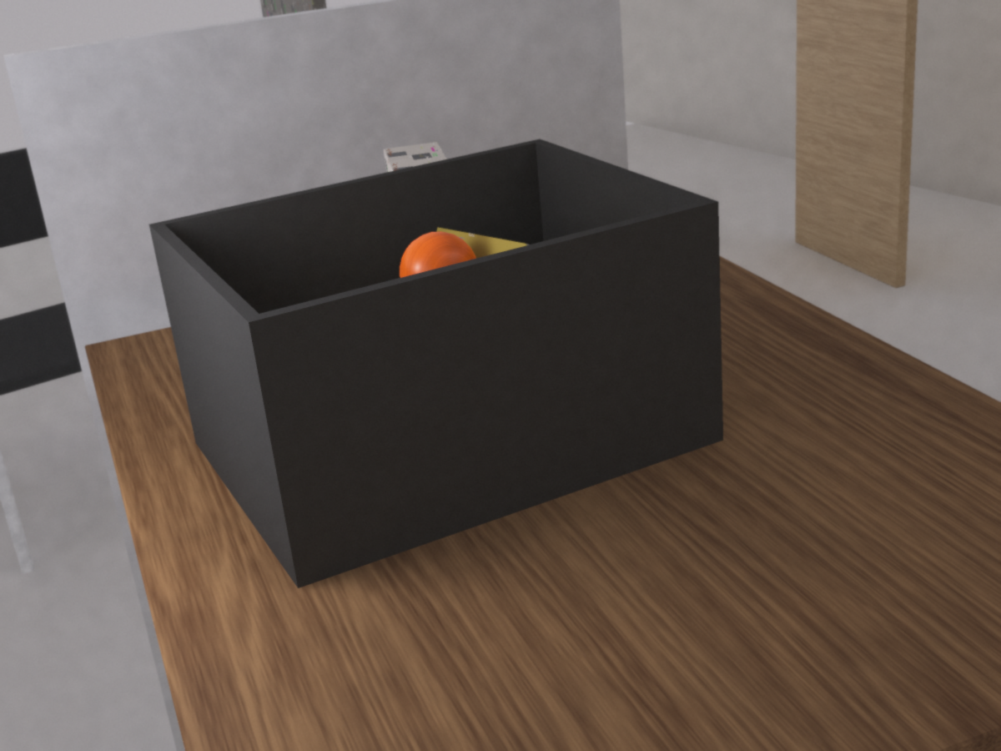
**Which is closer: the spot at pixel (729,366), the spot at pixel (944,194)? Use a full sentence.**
Between the spot at pixel (729,366) and the spot at pixel (944,194), the lens is nearest to the spot at pixel (729,366).

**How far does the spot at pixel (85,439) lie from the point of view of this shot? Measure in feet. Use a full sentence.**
The distance between the camera and the spot at pixel (85,439) comes out to 11.4 ft.

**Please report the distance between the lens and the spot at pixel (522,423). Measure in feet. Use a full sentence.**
From the lens, the spot at pixel (522,423) is about 3.3 ft away.

